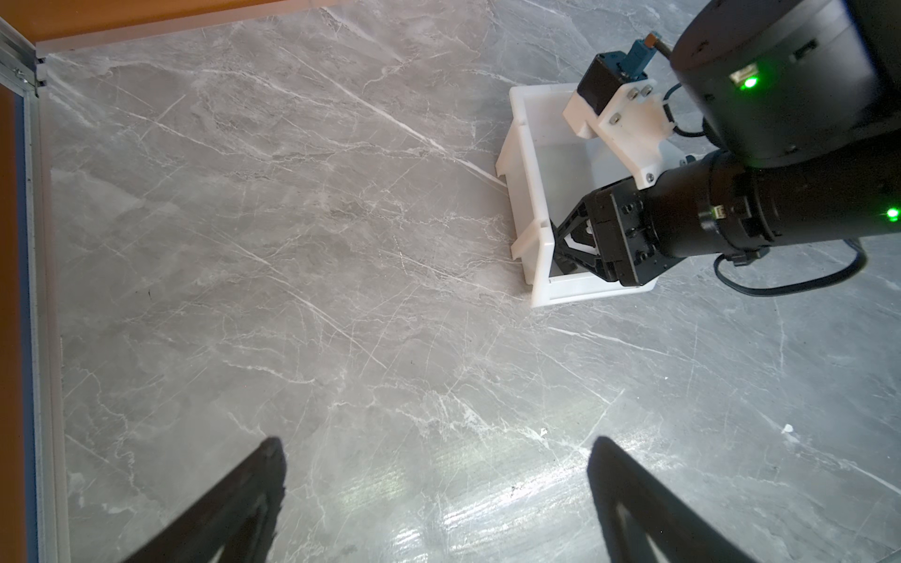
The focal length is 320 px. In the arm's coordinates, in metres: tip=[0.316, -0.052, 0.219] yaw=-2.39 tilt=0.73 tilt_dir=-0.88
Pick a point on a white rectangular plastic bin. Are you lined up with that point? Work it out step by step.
White rectangular plastic bin: pixel (552, 165)
Where the gripper would land, going straight down: (426, 397)
Error right in the image ≈ 0.139 m
Error up in the image ≈ 0.230 m
Image right, in the arm's axes = (cos(yaw), sin(yaw)) = (cos(-2.39), sin(-2.39)) = (-0.731, -0.683)
Image up, in the arm's axes = (-sin(yaw), cos(yaw)) = (0.683, -0.731)
Move = error right × image right + error up × image up = 0.139 × (-0.731, -0.683) + 0.230 × (0.683, -0.731) = (0.055, -0.263) m
Target = tip + move = (0.316, -0.052) + (0.055, -0.263) = (0.371, -0.315) m
Length of the move = √(0.055² + (-0.263)²) = 0.269 m
Lined up (within 0.02 m)? 0.269 ≥ 0.02, so no
